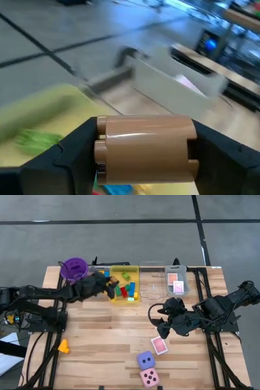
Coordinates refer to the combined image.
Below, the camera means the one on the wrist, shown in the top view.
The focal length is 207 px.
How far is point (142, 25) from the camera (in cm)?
336.9
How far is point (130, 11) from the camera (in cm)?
378.3
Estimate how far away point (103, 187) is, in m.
0.29
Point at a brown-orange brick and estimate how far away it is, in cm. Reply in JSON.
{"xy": [145, 149], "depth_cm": 9.0}
